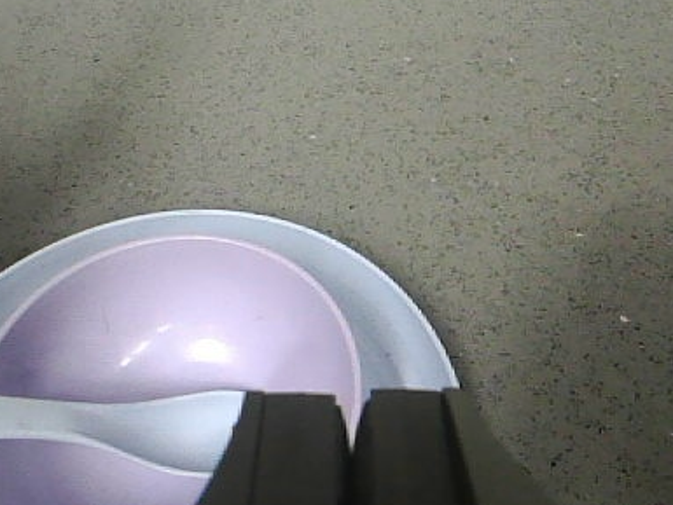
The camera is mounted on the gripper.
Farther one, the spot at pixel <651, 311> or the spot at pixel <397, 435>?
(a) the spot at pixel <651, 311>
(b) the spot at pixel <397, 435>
(a) the spot at pixel <651, 311>

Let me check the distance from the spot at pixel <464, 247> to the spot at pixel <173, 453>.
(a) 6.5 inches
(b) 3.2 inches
(a) 6.5 inches

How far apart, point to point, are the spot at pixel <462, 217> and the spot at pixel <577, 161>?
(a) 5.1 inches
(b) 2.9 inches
(b) 2.9 inches

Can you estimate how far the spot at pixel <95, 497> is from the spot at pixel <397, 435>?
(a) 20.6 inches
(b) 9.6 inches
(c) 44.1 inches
(b) 9.6 inches

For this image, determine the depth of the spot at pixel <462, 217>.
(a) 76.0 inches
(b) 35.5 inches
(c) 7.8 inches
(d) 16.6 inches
(d) 16.6 inches

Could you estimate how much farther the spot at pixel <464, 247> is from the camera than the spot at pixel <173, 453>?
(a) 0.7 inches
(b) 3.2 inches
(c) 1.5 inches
(b) 3.2 inches

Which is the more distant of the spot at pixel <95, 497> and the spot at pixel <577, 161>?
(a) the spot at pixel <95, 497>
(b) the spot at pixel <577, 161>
(b) the spot at pixel <577, 161>

